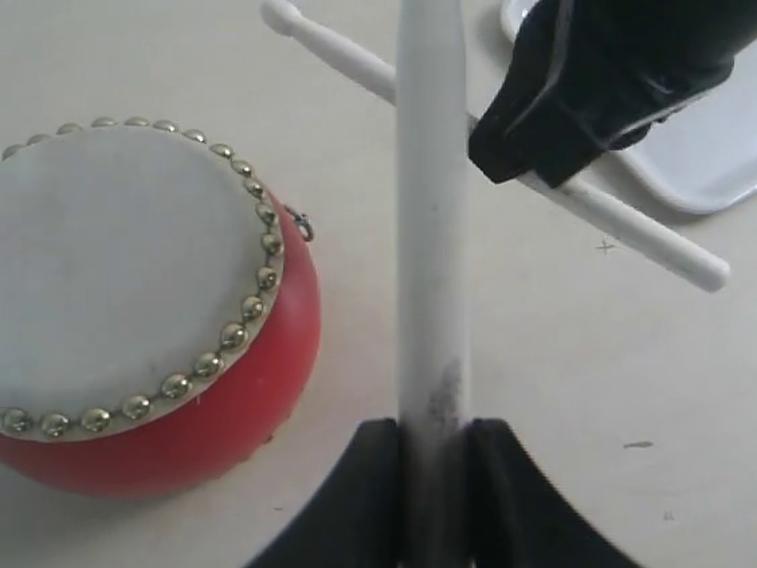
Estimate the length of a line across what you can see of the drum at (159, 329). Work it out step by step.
True size ≈ 13.8 cm
Edges: (159, 121), (159, 493)
Size in pixels = 493 - 121 = 372 px
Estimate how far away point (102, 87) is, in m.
0.392
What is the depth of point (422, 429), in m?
0.109
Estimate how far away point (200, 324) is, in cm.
21.3
